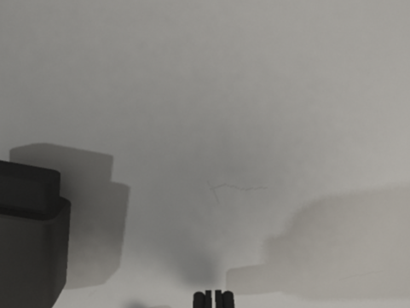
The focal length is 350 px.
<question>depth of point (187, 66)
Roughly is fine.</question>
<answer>83 mm.</answer>
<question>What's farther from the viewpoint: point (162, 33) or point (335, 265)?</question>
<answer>Point (335, 265).</answer>
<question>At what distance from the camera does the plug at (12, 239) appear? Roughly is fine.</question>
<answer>83 mm.</answer>
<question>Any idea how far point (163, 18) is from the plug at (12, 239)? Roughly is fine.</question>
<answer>62 mm.</answer>
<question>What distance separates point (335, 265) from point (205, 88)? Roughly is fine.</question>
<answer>64 mm.</answer>
